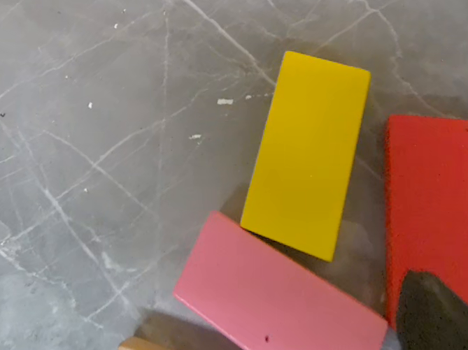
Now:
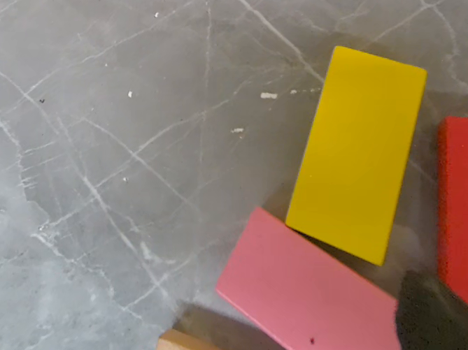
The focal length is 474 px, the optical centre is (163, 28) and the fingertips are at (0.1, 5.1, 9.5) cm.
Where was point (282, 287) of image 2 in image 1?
[238, 288]
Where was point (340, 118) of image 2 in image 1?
[291, 121]
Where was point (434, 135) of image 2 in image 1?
[379, 134]
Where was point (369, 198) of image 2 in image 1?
[319, 197]
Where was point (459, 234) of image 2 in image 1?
[403, 227]
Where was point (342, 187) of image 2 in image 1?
[294, 187]
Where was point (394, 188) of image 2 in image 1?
[342, 186]
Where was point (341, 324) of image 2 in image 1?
[294, 321]
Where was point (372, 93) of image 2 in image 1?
[321, 96]
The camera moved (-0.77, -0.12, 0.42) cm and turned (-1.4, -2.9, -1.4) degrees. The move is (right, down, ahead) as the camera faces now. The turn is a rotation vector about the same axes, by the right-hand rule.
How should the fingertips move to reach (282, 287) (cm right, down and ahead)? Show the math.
Match in image 1: (238, 288)
Lens distortion: small
With the camera's turn undone = (238, 288) rotated by (1.4, 2.9, 1.4) degrees = (255, 277)
Shift in x = 255 - 282 = -27 px
Pixels from centre = 255 - 163 = 92 px
Depth = (focal length * move right - pixels from centre * move ahead) / shift = (474 * (-0.77) - 92 * 0.42) / (-27) = (-364.98 - 38.64) / (-27) = -403.62 / (-27) = 14.9 cm
Right of the camera ≈ 3.7 cm
Down from the camera ≈ 7.6 cm
Offset = (right, down, depth) - fingertips = (3.7, 7.6, 14.9) - (0.1, 5.1, 9.5) = (3.6, 2.5, 5.4) cm
Is that point where the fingertips would close? no
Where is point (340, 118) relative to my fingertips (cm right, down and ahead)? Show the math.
Match in image 1: (291, 121)
Lens distortion: small
With the camera's turn undone = (291, 121) rotated by (1.4, 2.9, 1.4) degrees = (314, 114)
Shift in x = 314 - 340 = -26 px
Pixels from centre = 314 - 163 = 151 px
Depth = (focal length * move right - pixels from centre * move ahead) / shift = (474 * (-0.77) - 151 * 0.42) / (-26) = (-364.98 - 63.42) / (-26) = -428.4 / (-26) = 16.5 cm
Right of the camera ≈ 6.1 cm
Down from the camera ≈ 2.9 cm
Offset = (right, down, depth) - fingertips = (6.1, 2.9, 16.5) - (0.1, 5.1, 9.5) = (6.0, -2.2, 7.0) cm
Is that point where the fingertips would close? no
